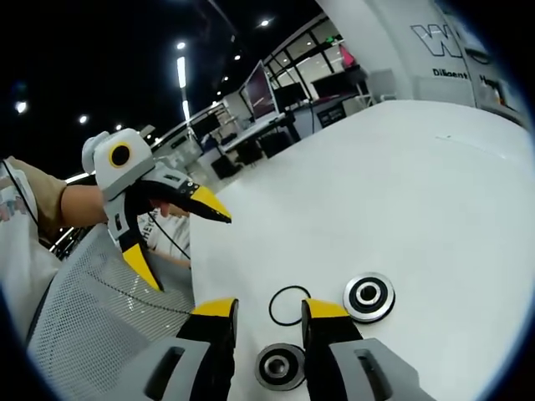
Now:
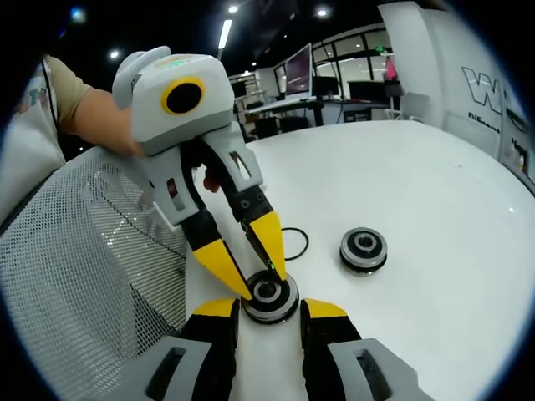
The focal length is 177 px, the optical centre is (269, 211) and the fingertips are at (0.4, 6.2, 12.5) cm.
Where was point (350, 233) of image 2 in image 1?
[351, 286]
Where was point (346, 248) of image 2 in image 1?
[350, 307]
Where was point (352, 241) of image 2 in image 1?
[354, 297]
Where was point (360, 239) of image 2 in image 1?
[362, 291]
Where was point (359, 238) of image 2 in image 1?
[360, 290]
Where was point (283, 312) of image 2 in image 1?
[294, 384]
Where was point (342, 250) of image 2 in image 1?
[346, 307]
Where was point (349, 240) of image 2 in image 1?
[351, 296]
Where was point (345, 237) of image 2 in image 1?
[346, 294]
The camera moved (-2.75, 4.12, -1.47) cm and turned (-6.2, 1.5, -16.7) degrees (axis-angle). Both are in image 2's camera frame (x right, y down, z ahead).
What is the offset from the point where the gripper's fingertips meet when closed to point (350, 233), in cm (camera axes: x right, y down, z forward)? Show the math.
Same point in image 1: (351, 286)
Lens distortion: too large to triangulate
Depth ≈ 14.3 cm
Right of the camera ≈ 7.1 cm
Down from the camera ≈ 1.9 cm
From the fingertips = (right, down, depth) - fingertips = (7.1, 1.9, 14.3) - (0.4, 6.2, 12.5) = (6.7, -4.3, 1.8) cm
Would closing now pinch that exact spot? no
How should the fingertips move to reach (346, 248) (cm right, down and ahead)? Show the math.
Same point in image 1: (350, 307)
Lens distortion: too large to triangulate
Depth ≈ 13.1 cm
Right of the camera ≈ 6.2 cm
Down from the camera ≈ 3.0 cm
From the fingertips = (right, down, depth) - fingertips = (6.2, 3.0, 13.1) - (0.4, 6.2, 12.5) = (5.8, -3.2, 0.6) cm
Would closing now pinch that exact spot? no
